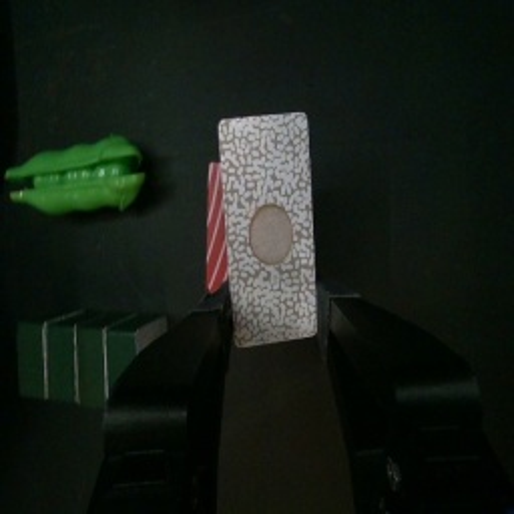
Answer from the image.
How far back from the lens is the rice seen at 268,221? 12.5 centimeters
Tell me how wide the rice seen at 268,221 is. 3.4 centimeters
